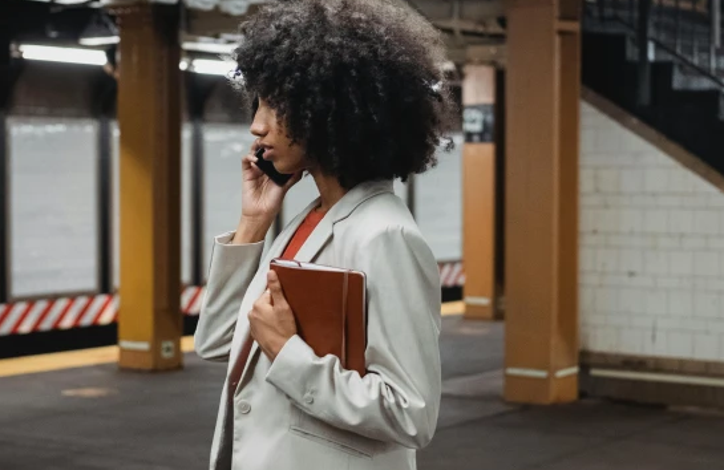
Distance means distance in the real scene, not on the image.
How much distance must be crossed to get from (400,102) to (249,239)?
50 cm

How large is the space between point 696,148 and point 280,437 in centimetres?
848

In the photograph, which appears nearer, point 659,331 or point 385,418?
point 385,418

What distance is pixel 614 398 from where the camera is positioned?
10.7 meters

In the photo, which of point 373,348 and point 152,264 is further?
point 152,264

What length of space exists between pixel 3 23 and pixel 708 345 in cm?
648

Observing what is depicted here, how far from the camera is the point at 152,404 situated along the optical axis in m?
10.4

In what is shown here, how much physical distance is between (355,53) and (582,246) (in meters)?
8.55

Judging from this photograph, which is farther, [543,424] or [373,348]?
[543,424]

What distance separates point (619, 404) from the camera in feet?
34.6

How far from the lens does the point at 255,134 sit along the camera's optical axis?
2.62 m

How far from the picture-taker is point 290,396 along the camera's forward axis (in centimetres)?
238

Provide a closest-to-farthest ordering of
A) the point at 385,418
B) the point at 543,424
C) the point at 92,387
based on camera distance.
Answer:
1. the point at 385,418
2. the point at 543,424
3. the point at 92,387

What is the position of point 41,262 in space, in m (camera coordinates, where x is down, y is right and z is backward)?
(0.29, -3.42, -13.49)

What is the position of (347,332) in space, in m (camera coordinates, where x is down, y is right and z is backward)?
(0.18, -0.03, -2.37)

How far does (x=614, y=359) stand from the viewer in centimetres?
1071

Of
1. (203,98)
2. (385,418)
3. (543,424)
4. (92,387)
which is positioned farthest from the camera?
(203,98)

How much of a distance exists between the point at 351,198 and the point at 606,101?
8.59m

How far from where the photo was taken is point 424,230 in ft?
61.1

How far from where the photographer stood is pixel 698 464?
324 inches

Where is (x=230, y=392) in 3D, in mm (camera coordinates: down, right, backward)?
(326, -273, -2638)

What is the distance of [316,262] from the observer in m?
2.52

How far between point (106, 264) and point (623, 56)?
6358 millimetres
